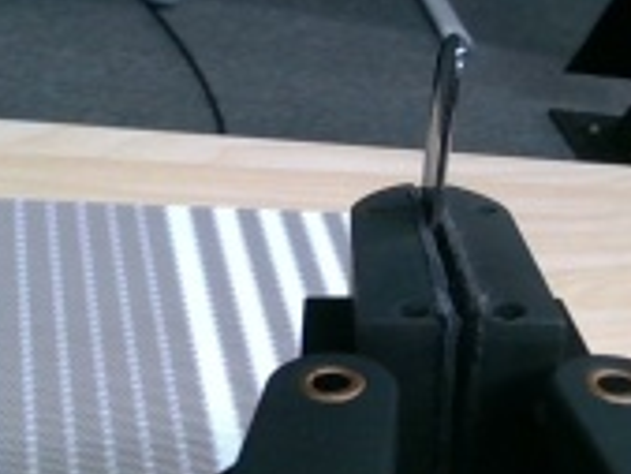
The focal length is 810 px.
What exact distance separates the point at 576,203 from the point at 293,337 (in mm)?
233

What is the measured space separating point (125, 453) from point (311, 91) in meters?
1.41

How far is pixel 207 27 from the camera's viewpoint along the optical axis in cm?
167.5

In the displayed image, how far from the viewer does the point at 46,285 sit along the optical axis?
0.33m

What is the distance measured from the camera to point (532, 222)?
465 mm

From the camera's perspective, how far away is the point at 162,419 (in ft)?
1.00

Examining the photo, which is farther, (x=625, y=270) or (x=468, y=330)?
(x=625, y=270)

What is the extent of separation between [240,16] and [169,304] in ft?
4.92

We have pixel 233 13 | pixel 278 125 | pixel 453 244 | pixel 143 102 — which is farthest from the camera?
pixel 233 13

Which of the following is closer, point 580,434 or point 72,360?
point 580,434

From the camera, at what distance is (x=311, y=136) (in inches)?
61.03

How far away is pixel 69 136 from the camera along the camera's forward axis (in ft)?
1.27

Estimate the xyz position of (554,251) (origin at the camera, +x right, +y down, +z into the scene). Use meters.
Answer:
(0.136, 0.008, 0.455)

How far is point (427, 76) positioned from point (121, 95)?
2.388 feet

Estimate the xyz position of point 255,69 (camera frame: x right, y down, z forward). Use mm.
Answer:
(-119, -341, 1634)

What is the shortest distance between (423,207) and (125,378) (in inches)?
8.90

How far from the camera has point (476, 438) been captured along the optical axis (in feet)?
0.27

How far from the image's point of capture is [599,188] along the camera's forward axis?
1.690 feet

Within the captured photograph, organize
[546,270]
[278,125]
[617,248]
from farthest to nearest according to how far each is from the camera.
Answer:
[278,125]
[617,248]
[546,270]

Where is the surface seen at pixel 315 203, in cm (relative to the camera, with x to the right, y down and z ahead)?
(0.1, -1.7, 41.3)

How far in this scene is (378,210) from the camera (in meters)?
0.11

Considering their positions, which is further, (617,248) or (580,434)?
(617,248)
